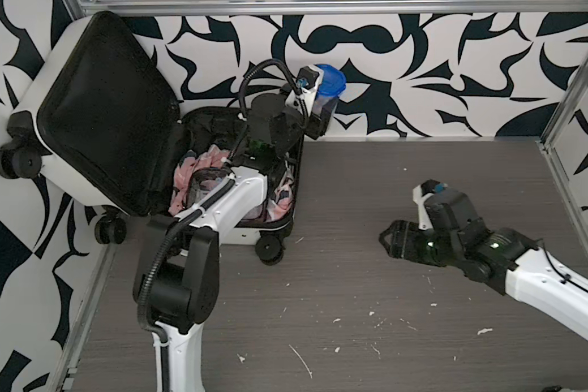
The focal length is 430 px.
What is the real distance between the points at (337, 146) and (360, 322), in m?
0.54
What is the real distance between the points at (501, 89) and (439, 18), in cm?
28.9
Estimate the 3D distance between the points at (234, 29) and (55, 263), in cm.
65.4
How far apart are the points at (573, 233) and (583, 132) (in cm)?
27.7
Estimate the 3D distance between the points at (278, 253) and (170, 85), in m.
0.54
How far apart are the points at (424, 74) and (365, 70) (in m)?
0.16
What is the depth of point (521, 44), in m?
1.07
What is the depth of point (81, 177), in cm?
81.1
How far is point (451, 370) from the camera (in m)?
0.84
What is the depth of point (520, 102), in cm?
121.2
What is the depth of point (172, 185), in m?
1.04
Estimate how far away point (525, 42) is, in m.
1.06
